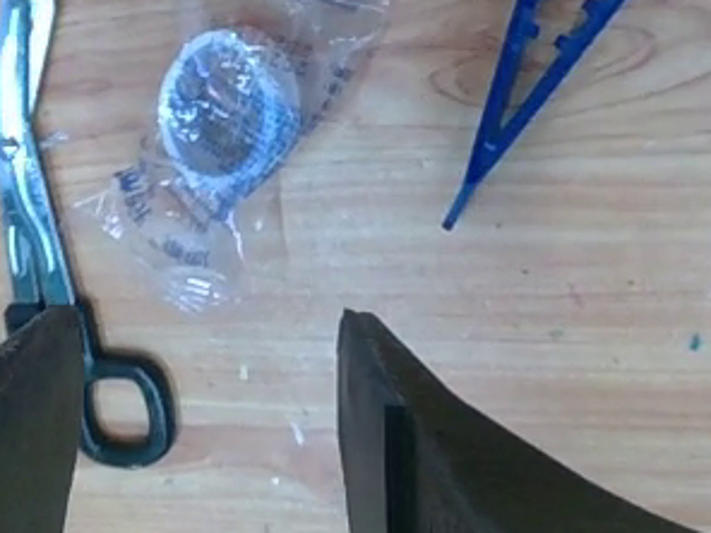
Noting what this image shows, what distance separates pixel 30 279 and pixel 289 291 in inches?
2.82

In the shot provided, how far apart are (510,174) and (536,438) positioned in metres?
0.06

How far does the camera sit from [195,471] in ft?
0.91

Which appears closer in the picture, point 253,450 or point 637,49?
point 637,49

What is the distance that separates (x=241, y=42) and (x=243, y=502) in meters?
0.13

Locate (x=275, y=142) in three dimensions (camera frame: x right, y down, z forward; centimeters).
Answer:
(-1.8, -2.7, 22.4)

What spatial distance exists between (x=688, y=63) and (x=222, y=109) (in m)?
0.10

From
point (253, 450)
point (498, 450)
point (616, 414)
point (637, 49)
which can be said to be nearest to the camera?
point (498, 450)

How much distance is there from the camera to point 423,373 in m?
0.12

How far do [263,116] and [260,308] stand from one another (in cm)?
5.5

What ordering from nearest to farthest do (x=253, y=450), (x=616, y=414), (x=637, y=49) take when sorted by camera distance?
(x=637, y=49), (x=616, y=414), (x=253, y=450)

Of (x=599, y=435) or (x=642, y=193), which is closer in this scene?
(x=642, y=193)

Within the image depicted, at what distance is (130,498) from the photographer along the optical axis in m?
0.29

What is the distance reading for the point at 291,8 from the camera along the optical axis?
0.755 ft

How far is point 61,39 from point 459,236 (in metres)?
0.11

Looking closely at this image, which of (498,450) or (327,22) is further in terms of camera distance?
(327,22)

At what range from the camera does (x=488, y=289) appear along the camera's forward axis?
0.24 metres

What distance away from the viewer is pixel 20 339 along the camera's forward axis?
13.0 cm

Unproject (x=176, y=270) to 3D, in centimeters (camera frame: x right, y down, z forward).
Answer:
(-4.6, 0.1, 25.9)

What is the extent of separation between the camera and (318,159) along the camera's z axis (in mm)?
241

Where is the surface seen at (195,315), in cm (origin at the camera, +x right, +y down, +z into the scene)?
(-4.1, 1.2, 26.3)

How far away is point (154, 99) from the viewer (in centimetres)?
24.5

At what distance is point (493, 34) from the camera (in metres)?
0.22
